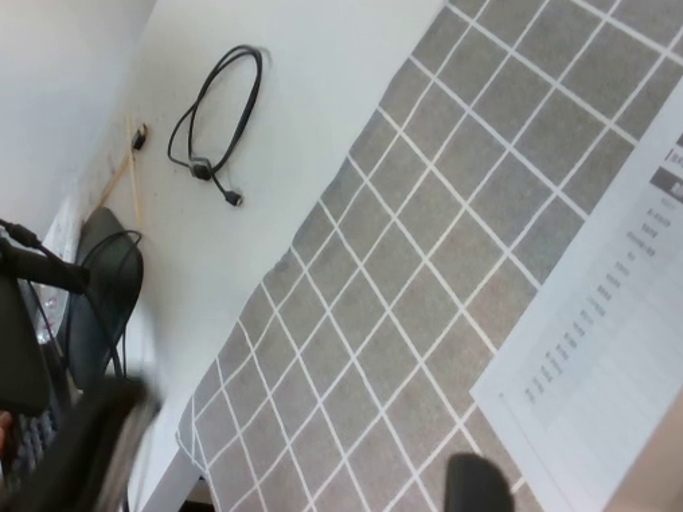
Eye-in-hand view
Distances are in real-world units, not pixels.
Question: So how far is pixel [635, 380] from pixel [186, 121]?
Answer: Around 59.7 cm

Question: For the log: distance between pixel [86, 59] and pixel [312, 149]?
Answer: Around 70.5 cm

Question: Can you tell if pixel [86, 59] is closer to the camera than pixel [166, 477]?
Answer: No

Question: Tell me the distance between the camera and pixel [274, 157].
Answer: Around 66.1 cm

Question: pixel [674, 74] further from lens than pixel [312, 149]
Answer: No

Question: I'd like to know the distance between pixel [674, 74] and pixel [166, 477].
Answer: Around 48.2 cm

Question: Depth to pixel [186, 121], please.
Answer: Around 83.5 cm

